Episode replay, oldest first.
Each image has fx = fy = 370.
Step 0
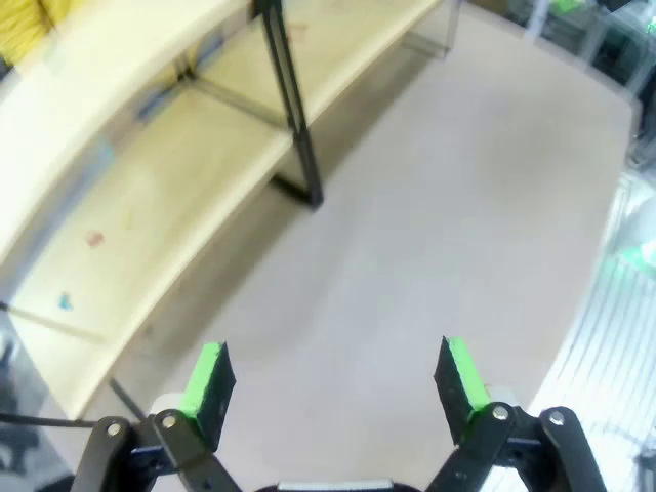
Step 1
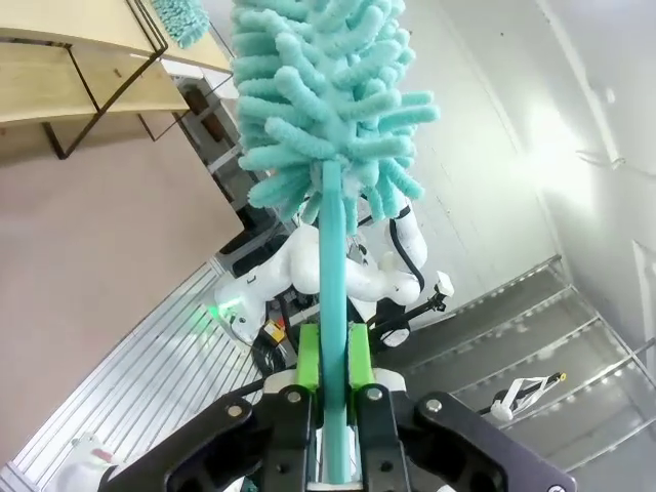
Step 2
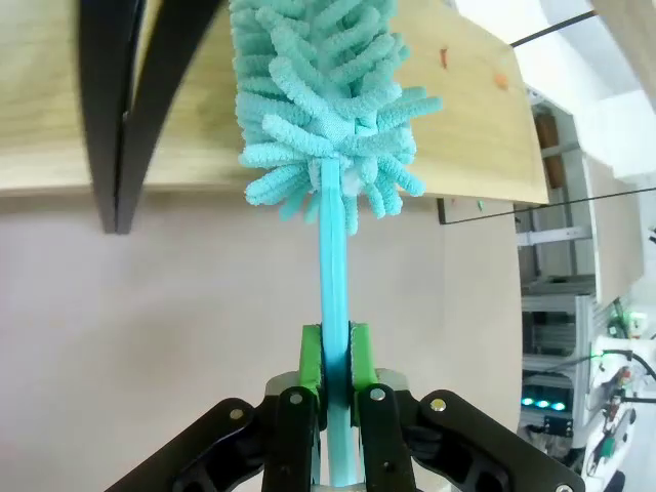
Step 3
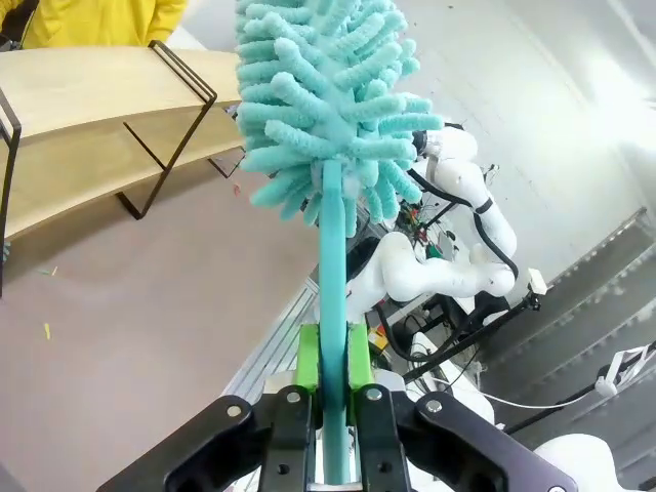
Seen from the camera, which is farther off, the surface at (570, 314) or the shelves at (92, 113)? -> The surface at (570, 314)
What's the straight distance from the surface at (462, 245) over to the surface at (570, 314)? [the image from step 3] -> 141.4 cm
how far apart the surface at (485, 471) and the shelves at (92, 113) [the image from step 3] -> 53.6 cm
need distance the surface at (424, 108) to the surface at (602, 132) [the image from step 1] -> 227.0 cm
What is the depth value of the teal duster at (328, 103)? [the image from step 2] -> 11.9 cm
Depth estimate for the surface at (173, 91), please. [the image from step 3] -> 57.3 cm
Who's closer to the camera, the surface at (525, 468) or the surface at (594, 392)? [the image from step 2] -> The surface at (525, 468)
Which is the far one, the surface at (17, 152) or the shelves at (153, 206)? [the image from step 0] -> The shelves at (153, 206)
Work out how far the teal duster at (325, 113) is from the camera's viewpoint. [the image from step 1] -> 12.1 cm
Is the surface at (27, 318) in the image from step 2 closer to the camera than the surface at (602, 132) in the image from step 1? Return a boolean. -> True
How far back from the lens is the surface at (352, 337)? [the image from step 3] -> 13.7 cm
